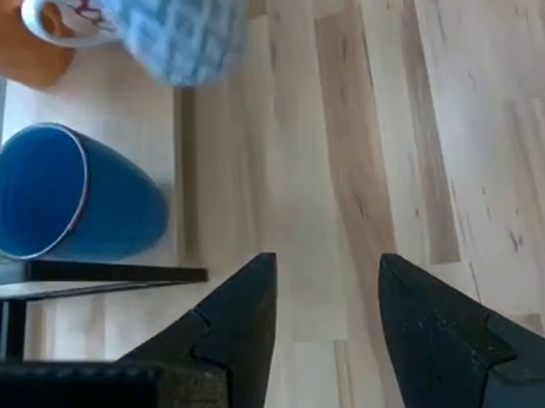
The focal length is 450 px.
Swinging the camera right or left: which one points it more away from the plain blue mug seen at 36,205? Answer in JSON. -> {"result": "right"}
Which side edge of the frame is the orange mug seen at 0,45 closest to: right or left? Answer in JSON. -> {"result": "left"}
